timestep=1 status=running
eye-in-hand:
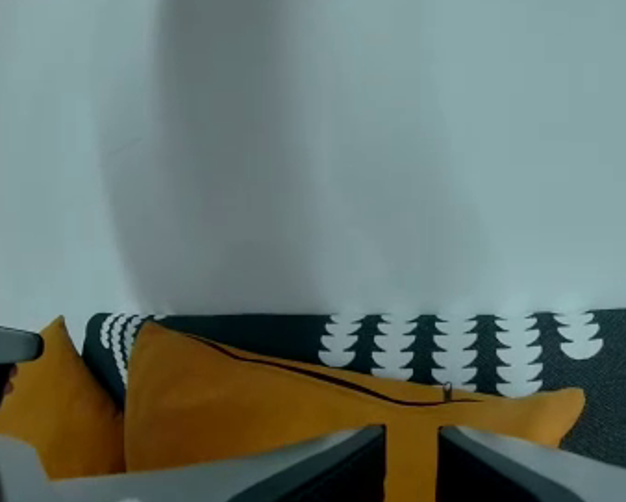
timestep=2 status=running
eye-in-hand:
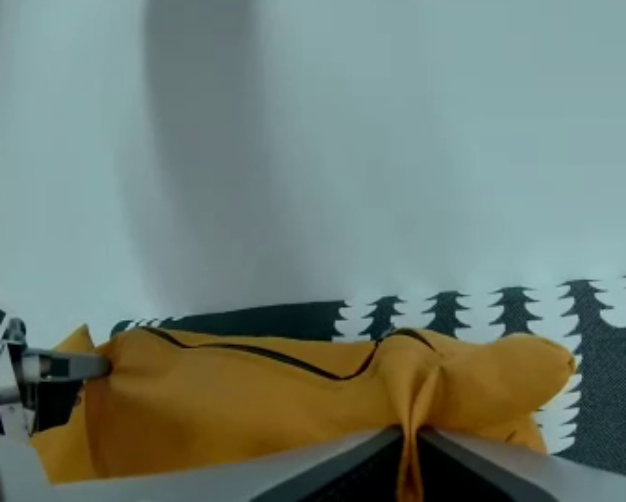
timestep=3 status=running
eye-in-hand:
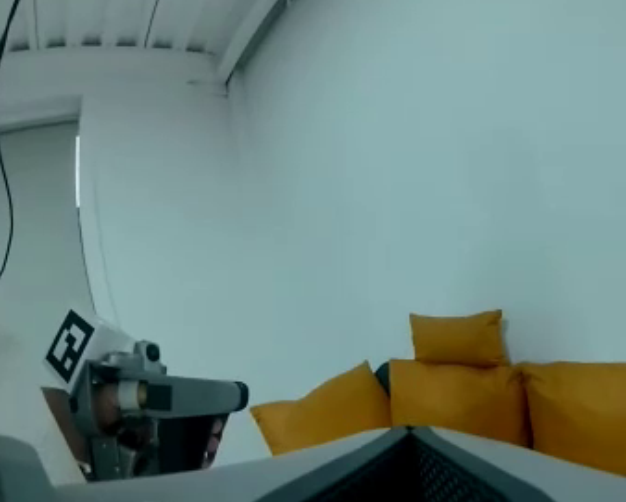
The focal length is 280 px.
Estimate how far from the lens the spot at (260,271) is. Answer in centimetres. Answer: The spot at (260,271) sits about 199.4 cm away.
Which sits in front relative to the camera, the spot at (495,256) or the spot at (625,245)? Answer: The spot at (625,245) is nearer.
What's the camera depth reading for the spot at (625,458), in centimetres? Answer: Looks like 23.0 cm.
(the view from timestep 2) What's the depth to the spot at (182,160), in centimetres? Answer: 42.3 cm from the camera.
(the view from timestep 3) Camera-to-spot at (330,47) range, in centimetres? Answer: The depth is 124.1 cm.
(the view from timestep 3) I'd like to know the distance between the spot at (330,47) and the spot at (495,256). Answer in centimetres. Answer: Just about 122.3 cm.
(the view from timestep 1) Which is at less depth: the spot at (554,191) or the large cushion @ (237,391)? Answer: That would be the spot at (554,191).
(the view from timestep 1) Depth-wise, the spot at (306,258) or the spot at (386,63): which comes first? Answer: the spot at (386,63)
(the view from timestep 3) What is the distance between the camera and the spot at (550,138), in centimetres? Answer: It's about 53.8 cm away.
